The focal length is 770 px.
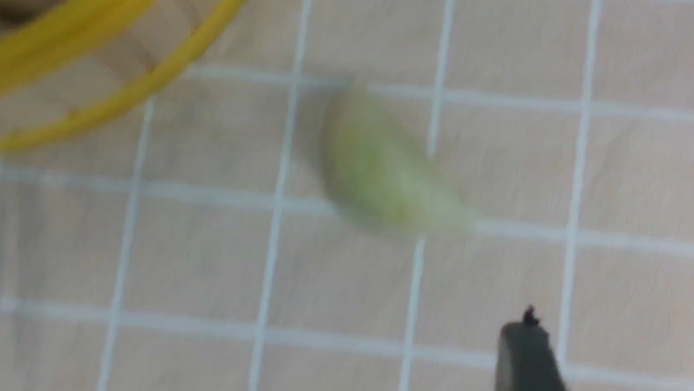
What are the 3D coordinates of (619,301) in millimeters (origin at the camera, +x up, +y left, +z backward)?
(-33, -86, -244)

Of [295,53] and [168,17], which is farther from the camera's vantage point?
[295,53]

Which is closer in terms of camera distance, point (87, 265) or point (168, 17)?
point (168, 17)

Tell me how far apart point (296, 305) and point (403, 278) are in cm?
3.6

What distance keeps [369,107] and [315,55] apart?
27 mm

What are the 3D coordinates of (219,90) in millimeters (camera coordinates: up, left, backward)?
(35, 43, -258)

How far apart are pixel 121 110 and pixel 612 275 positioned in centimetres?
16.8

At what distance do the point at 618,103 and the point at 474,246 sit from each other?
6.6cm

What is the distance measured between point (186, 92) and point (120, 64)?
3.3 centimetres

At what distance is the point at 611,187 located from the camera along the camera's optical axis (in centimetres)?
24.9

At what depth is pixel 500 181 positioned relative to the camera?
0.25 metres

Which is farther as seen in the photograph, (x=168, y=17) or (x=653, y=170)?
(x=653, y=170)

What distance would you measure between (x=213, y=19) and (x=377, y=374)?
4.97 inches

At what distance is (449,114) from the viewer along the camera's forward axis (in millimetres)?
254

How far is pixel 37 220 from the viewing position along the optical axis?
0.26m

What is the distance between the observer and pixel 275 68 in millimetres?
258

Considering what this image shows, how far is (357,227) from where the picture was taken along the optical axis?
25.0cm

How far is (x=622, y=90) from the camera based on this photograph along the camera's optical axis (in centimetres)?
25.3

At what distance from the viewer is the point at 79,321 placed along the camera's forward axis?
250 mm

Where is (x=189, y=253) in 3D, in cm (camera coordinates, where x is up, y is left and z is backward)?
(-1.9, 5.2, -25.1)

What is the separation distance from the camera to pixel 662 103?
0.25 m
